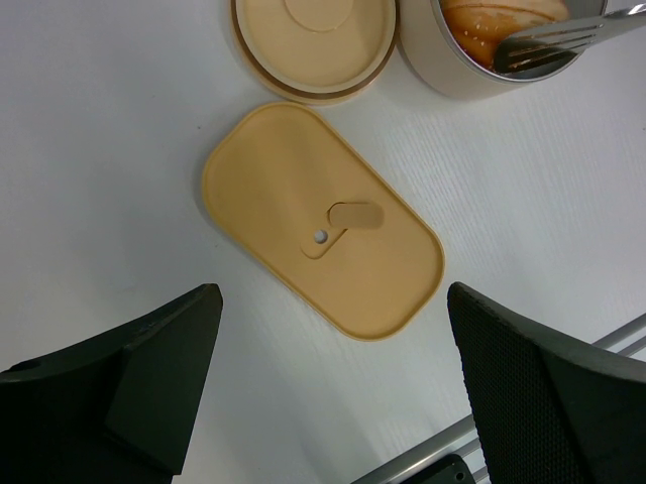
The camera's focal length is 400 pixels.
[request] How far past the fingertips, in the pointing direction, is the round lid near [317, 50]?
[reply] 18.7 centimeters ahead.
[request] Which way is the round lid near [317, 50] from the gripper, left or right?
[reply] Confirmed: left.
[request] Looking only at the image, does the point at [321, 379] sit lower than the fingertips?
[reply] Yes.
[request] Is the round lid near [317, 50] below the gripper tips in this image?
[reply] No.
